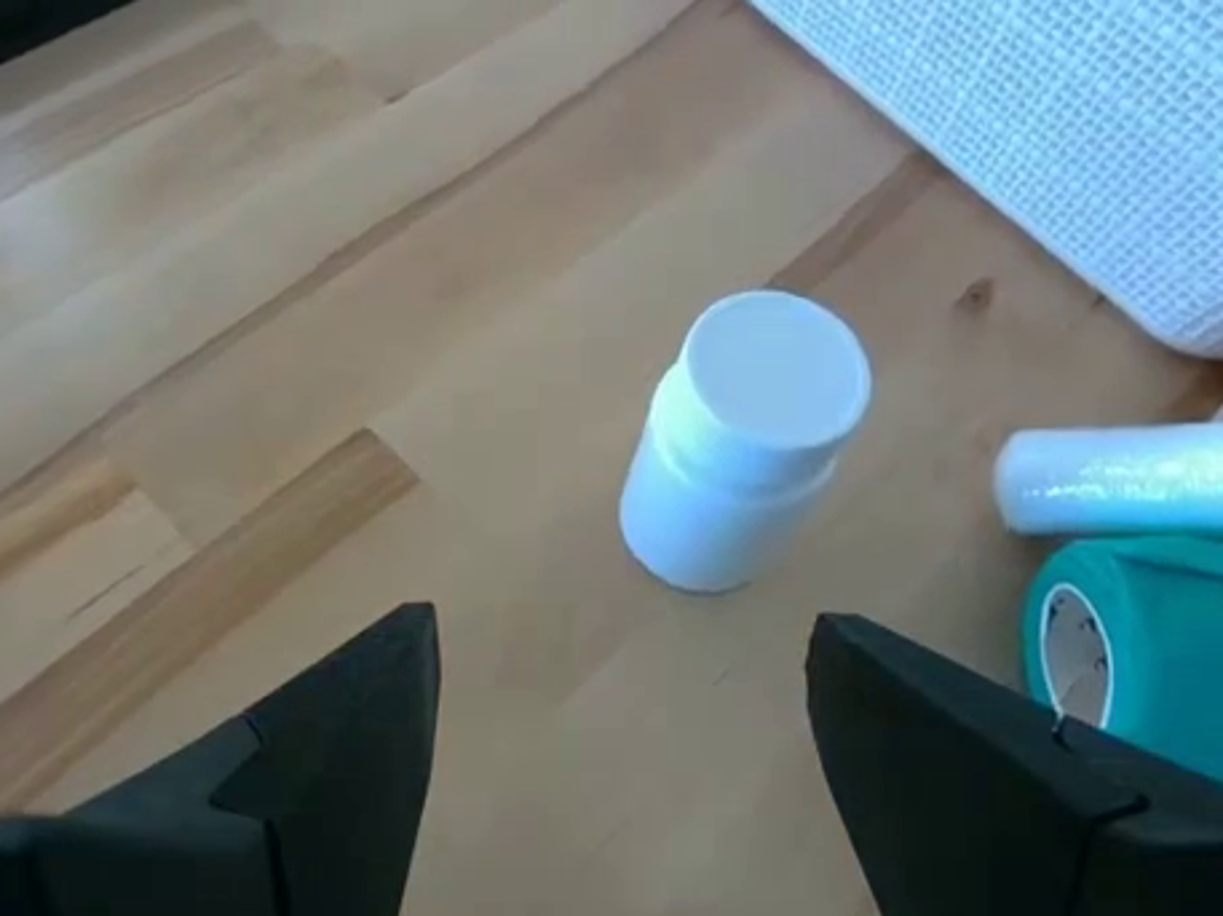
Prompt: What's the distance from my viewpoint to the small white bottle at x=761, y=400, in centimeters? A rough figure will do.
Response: 16 cm

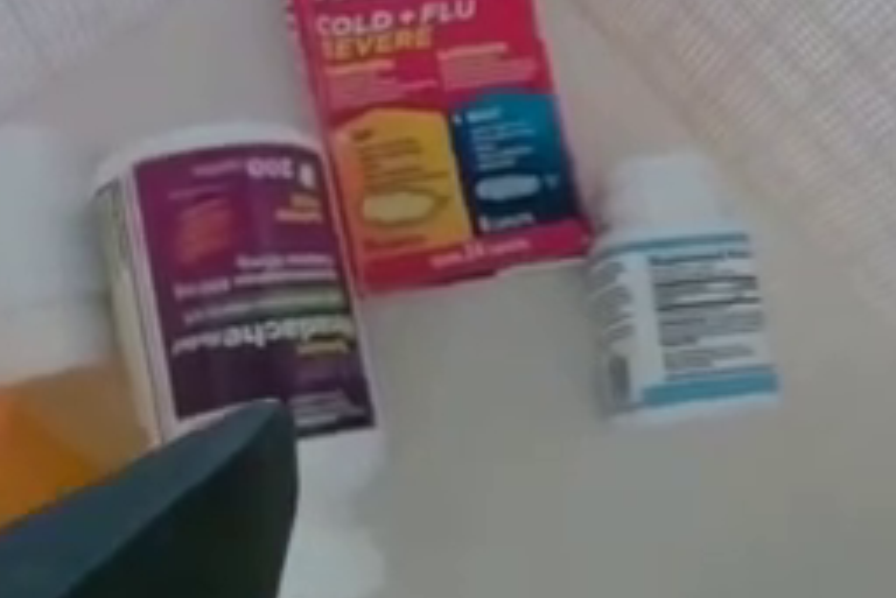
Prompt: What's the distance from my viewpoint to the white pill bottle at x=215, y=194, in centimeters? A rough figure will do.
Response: 30 cm

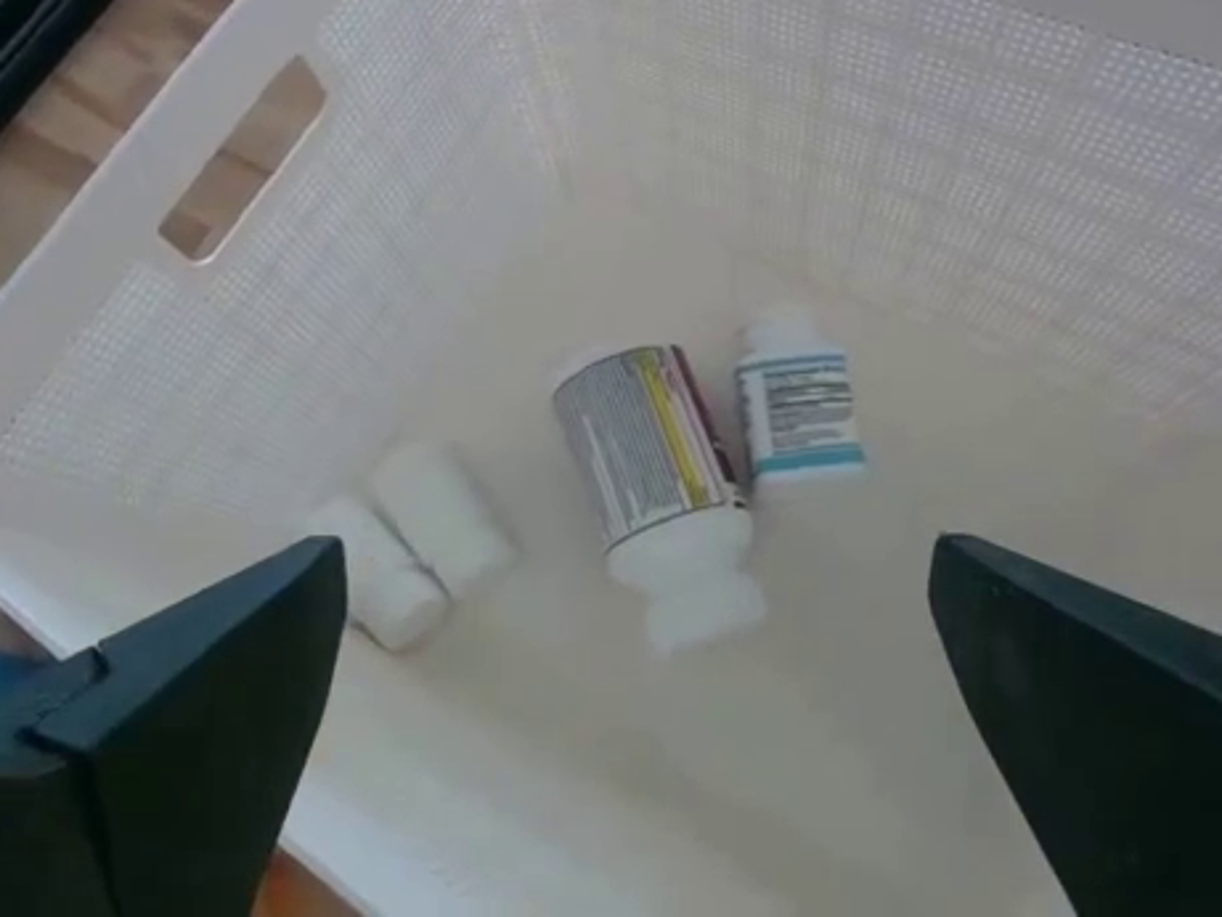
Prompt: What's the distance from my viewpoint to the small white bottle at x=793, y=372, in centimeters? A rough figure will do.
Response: 39 cm

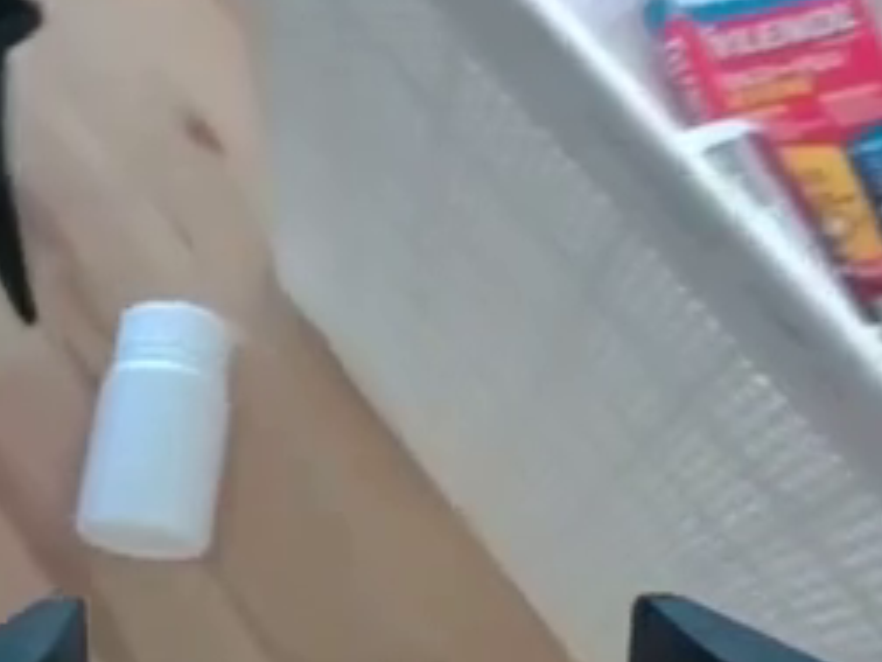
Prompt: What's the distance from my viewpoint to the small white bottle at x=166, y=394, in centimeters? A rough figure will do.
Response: 35 cm

